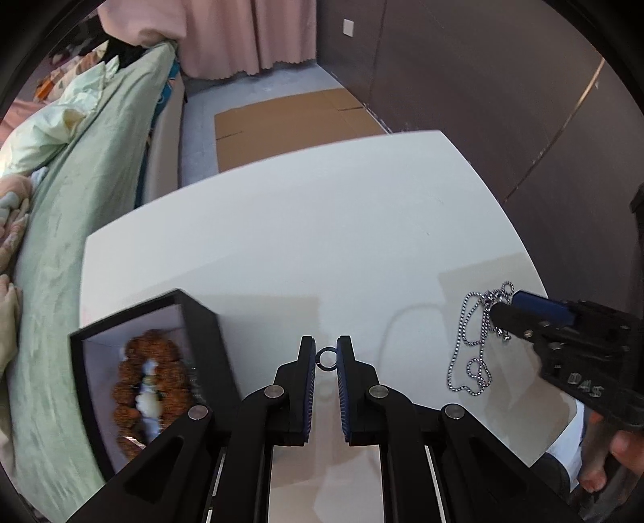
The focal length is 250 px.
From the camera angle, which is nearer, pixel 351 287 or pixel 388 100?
pixel 351 287

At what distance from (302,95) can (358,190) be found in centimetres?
114.5

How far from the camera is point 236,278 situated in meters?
0.174

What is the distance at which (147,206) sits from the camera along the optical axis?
0.644 ft

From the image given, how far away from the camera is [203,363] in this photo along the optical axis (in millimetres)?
107

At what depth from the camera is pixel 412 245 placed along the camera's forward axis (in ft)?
0.611

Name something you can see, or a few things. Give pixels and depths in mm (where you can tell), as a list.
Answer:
- green quilt [81,193]
- brown beaded bracelet [151,386]
- small dark ring [326,359]
- white table [282,225]: 190 mm
- necklace [471,354]
- dark wall [503,81]

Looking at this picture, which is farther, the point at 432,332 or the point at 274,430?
the point at 432,332

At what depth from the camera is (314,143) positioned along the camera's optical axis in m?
0.831

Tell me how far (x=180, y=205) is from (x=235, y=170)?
2.48 inches

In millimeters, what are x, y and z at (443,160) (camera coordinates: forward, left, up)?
(220, -127, 127)

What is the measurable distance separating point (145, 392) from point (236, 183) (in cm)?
18.7

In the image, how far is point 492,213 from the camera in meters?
0.198

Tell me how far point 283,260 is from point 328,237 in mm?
39

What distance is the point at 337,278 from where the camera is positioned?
176mm

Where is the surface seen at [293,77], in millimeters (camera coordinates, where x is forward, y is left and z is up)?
(1065, 178, 1169)

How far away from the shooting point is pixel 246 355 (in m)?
0.155

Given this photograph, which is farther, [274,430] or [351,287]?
[351,287]
